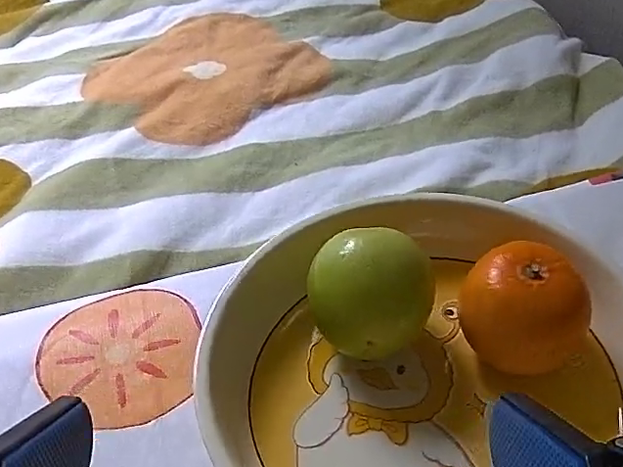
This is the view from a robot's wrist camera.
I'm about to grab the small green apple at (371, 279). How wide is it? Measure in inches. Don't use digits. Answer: two inches
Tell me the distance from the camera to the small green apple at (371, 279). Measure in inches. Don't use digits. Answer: eleven inches
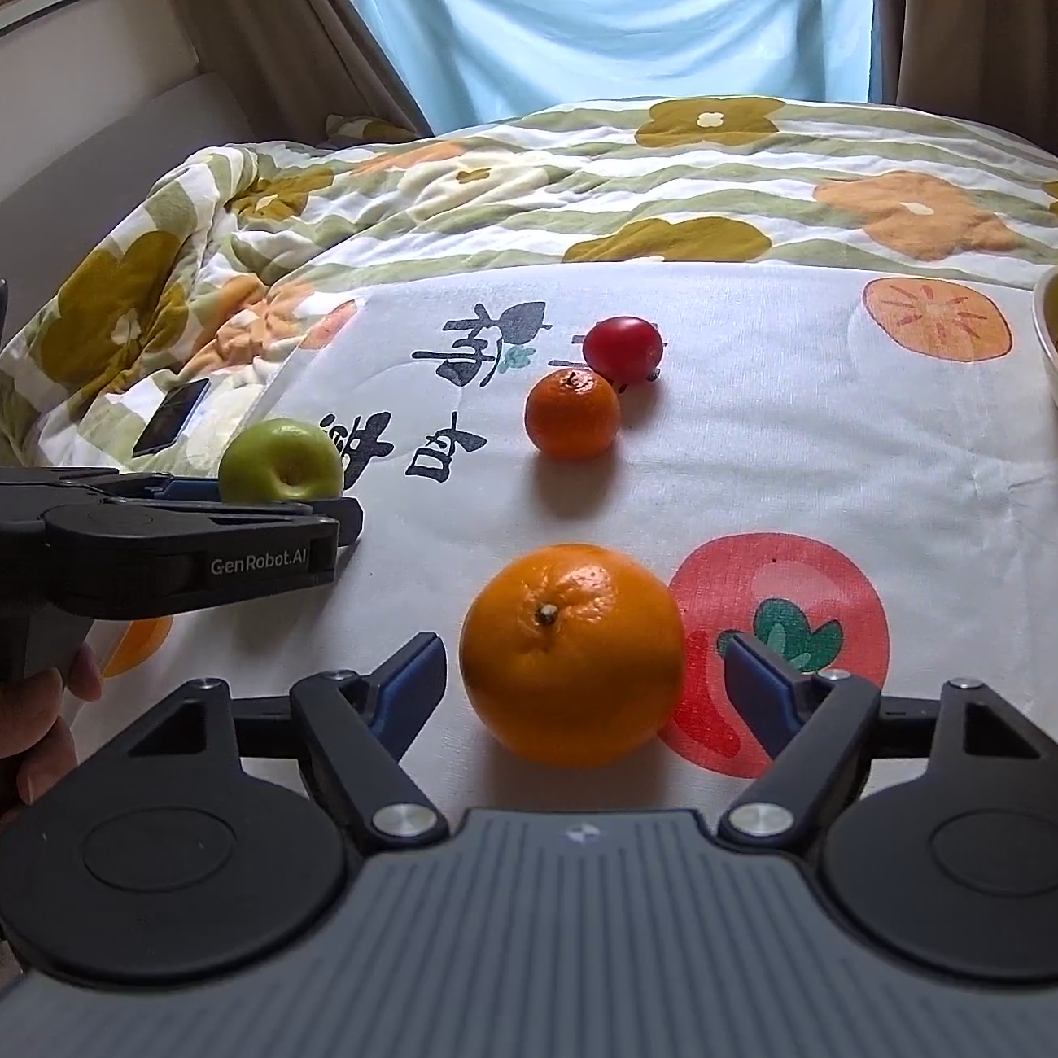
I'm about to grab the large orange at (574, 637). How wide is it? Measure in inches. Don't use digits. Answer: two inches
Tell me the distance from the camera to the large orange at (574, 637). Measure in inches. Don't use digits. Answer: five inches
